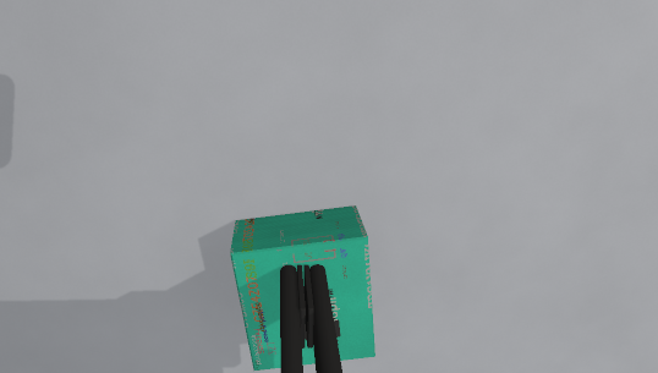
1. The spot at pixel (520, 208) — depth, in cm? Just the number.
21.8
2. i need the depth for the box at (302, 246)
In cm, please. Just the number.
17.9
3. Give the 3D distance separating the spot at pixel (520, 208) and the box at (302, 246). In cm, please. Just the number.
11.0
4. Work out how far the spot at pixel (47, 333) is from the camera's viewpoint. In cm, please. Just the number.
21.7
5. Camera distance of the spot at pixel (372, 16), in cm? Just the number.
17.3
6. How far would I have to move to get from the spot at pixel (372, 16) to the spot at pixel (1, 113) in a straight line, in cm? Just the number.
15.9
